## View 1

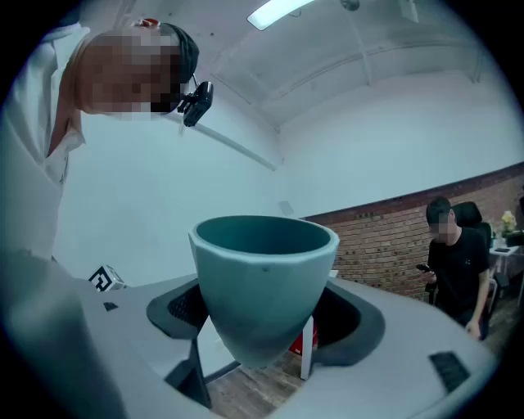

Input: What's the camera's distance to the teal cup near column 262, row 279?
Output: 4.8 centimetres
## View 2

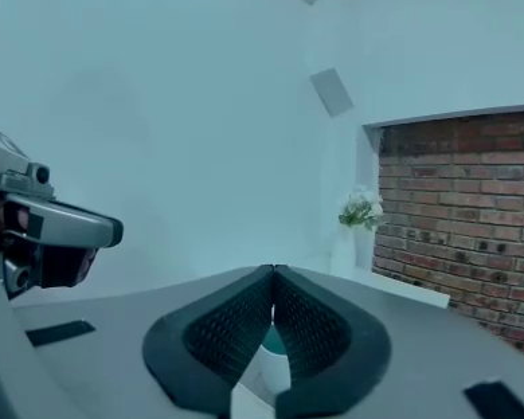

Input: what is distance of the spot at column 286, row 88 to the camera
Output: 72.6 centimetres
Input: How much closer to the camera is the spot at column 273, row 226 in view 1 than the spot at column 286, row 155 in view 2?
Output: 68.1 centimetres
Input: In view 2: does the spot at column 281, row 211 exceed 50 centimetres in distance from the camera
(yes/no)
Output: yes
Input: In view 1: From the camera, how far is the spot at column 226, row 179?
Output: 100.8 centimetres
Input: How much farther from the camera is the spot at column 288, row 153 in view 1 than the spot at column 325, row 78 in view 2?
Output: 99.2 centimetres
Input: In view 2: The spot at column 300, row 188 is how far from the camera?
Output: 85.8 centimetres
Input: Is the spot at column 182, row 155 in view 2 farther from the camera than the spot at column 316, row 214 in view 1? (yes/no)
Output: no
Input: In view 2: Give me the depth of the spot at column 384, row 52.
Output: 62.3 centimetres
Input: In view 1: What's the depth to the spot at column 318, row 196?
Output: 139.7 centimetres
